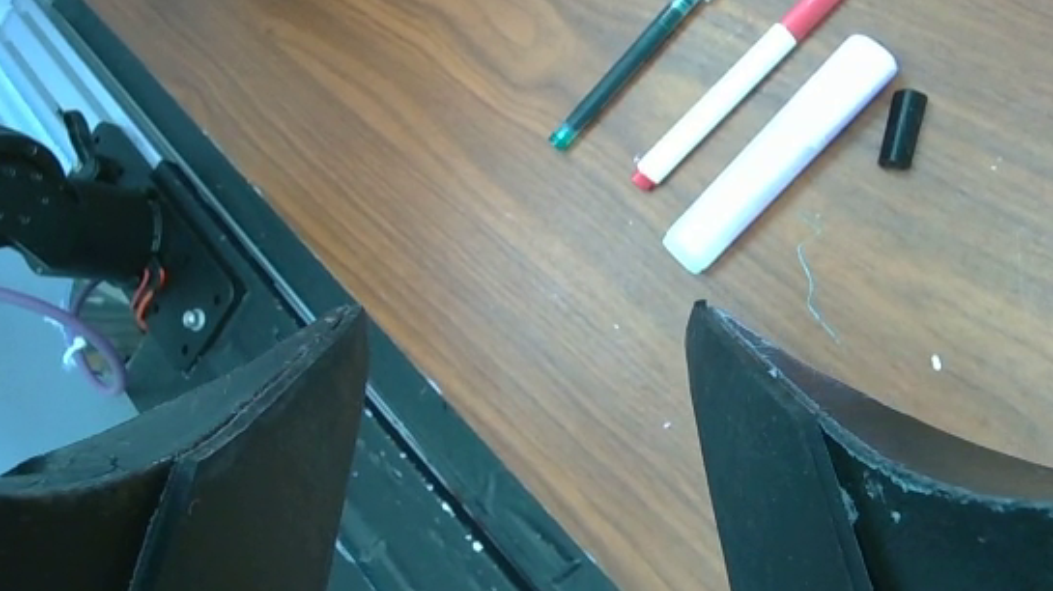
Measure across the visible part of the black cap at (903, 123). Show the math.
True size ≈ 3.2 cm
Edge pixels: (892, 169), (912, 90)
Apparent size = √((912 - 892)² + (169 - 90)²) = 81 px
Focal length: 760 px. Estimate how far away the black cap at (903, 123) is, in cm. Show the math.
Depth = focal length · true size / apparent size = 760 · 3.2 / 81 = 30.0 cm
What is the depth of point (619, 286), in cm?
35.3
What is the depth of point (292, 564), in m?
0.103
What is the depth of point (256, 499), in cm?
9.0
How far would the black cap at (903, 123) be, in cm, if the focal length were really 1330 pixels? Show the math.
Depth = focal length · true size / apparent size = 1330 · 3.2 / 81 = 52.5 cm
